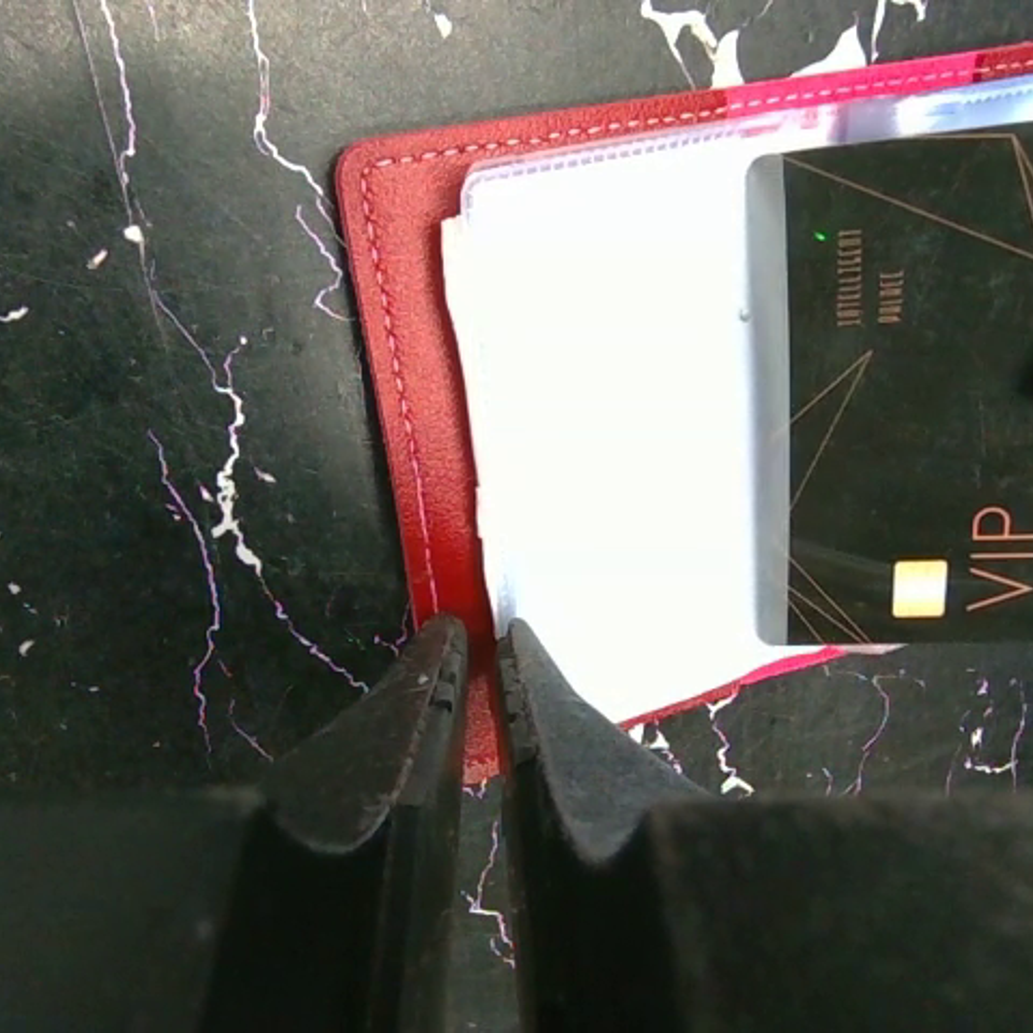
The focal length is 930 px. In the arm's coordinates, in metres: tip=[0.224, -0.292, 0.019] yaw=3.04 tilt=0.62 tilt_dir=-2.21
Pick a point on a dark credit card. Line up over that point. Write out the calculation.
Dark credit card: at (960, 231)
Going straight down, the gripper lands at: (467, 624)
Error right in the picture ~ 0.068 m
Error up in the picture ~ 0.062 m
Picture right, in the arm's axes = (cos(yaw), sin(yaw)) = (cos(3.04), sin(3.04)) = (-0.995, 0.101)
Picture up, in the arm's axes = (-sin(yaw), cos(yaw)) = (-0.101, -0.995)
Move = error right * picture right + error up * picture up = 0.068 * (-0.995, 0.101) + 0.062 * (-0.101, -0.995) = (-0.074, -0.055) m
Goal = tip + move = (0.224, -0.292) + (-0.074, -0.055) = (0.150, -0.347) m
Length of the move = sqrt((-0.074)**2 + (-0.055)**2) = 0.092 m
Already lined up (within 0.02 m)? 0.092 >= 0.02, so no
